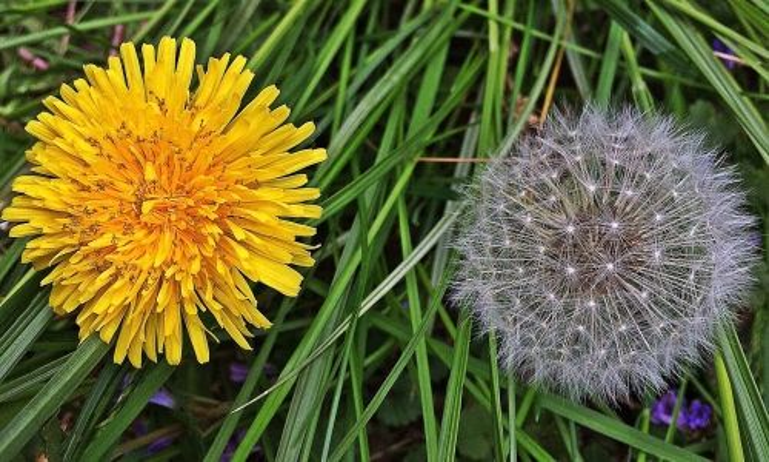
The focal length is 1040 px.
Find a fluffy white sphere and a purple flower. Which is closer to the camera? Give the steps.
Fluffy white sphere: at (603, 251), depth ≈ 15.4 cm
Purple flower: at (685, 415), depth ≈ 18.0 cm
Depths: 15.4 < 18.0
Closer: fluffy white sphere
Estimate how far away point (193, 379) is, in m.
0.184
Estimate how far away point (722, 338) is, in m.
0.161
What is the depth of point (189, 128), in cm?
14.7
